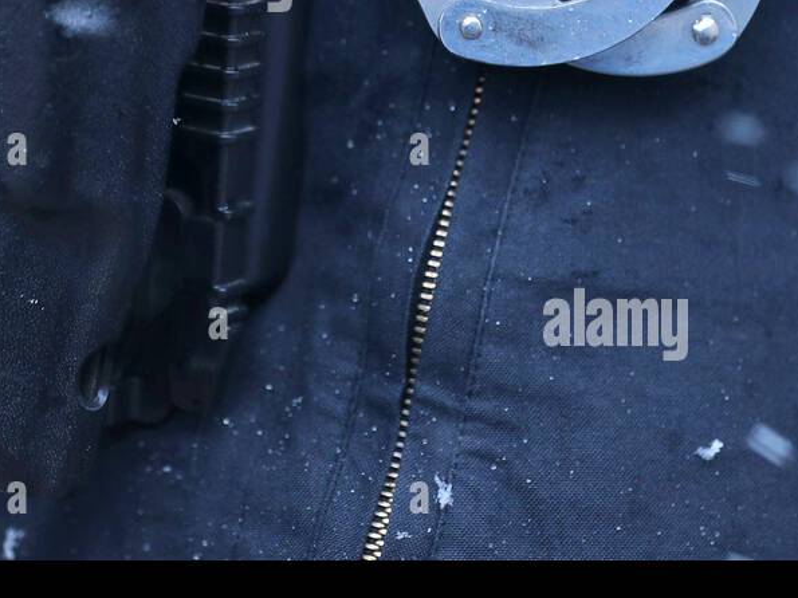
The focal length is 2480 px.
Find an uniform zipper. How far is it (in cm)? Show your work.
Pixel: (419, 330)
Edge pixels: (370, 557), (482, 71)
Size in pixels = sqrt((482 - 370)^2 + (557 - 71)^2) = 499 px
Real size ≈ 11.2 cm
Distance = focal length * real size / size in pixels = 2480 * 11.2 / 499 = 55.7 cm
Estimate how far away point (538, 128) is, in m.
0.564
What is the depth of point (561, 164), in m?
0.562
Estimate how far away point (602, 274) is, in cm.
55.7
